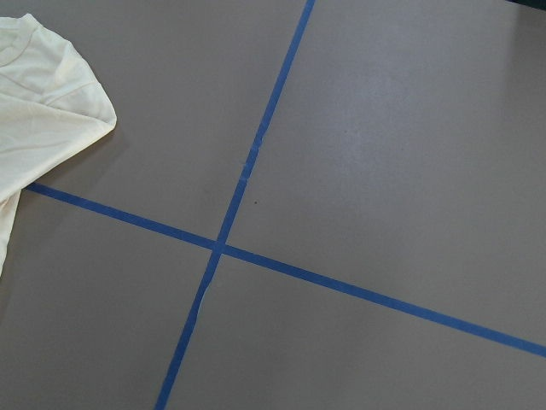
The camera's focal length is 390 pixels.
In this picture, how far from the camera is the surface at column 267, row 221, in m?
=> 0.416 meters
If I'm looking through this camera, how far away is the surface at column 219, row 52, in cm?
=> 47.0 centimeters
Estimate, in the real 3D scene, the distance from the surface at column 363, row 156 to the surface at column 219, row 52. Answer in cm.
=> 21.0 centimeters
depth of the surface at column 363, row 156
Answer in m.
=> 0.435 meters
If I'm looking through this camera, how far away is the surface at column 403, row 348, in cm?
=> 38.3 centimeters
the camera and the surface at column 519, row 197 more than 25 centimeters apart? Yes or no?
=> Yes
